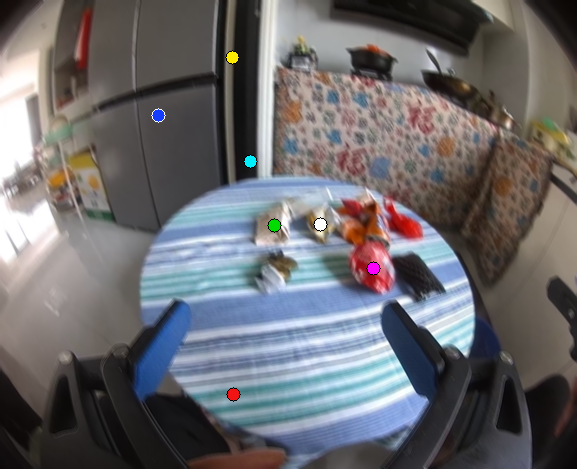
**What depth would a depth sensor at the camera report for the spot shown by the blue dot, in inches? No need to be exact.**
27 inches

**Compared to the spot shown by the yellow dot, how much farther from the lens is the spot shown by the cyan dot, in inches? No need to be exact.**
9 inches

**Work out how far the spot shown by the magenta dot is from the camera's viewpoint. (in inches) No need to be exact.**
12 inches

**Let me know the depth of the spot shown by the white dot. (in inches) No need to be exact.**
16 inches

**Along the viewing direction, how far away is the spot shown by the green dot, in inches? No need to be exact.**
15 inches

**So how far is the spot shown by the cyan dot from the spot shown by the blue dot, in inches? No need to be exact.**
17 inches

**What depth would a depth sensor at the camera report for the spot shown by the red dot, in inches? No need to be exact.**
8 inches

